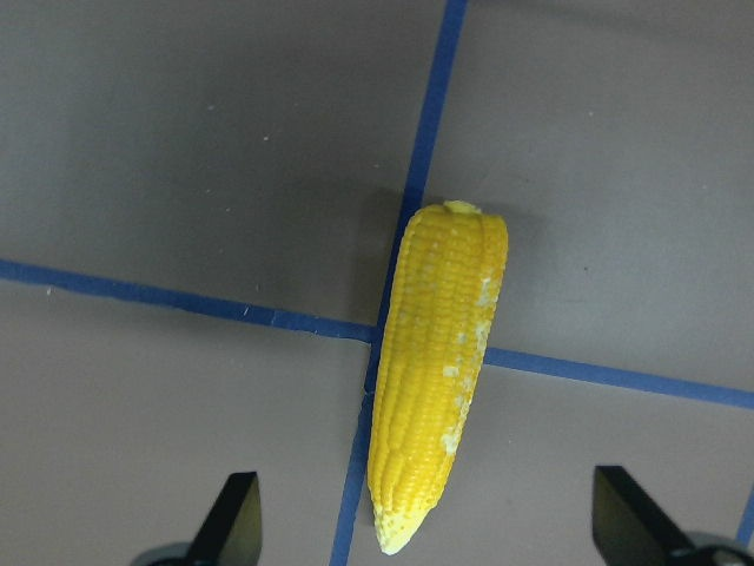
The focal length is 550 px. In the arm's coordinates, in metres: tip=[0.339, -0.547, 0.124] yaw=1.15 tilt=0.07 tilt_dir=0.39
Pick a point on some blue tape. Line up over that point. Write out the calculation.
Blue tape: at (17, 271)
Where the gripper would land: (398, 379)
Offset right in the picture ≈ -0.190 m
Offset up in the picture ≈ 0.051 m
Picture right, in the arm's axes = (cos(yaw), sin(yaw)) = (cos(1.15), sin(1.15)) = (0.408, 0.913)
Picture up, in the arm's axes = (-sin(yaw), cos(yaw)) = (-0.913, 0.408)
Move = offset right × picture right + offset up × picture up = -0.190 × (0.408, 0.913) + 0.051 × (-0.913, 0.408) = (-0.124, -0.153) m
Goal = tip + move = (0.339, -0.547) + (-0.124, -0.153) = (0.215, -0.700) m
Distance to move = √((-0.124)² + (-0.153)²) = 0.197 m
Lined up to begin with (within 0.02 m)? 0.197 ≥ 0.02, so no
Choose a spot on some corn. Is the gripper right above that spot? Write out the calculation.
Corn: at (454, 247)
Where the gripper would land: (398, 379)
Offset right in the picture ≈ 0.025 m
Offset up in the picture ≈ 0.060 m
Picture right, in the arm's axes = (cos(yaw), sin(yaw)) = (cos(1.15), sin(1.15)) = (0.408, 0.913)
Picture up, in the arm's axes = (-sin(yaw), cos(yaw)) = (-0.913, 0.408)
Move = offset right × picture right + offset up × picture up = 0.025 × (0.408, 0.913) + 0.060 × (-0.913, 0.408) = (-0.045, 0.047) m
Goal = tip + move = (0.339, -0.547) + (-0.045, 0.047) = (0.294, -0.500) m
Distance to move = √((-0.045)² + 0.047²) = 0.065 m
Lined up (within 0.02 m)? 0.065 ≥ 0.02, so no
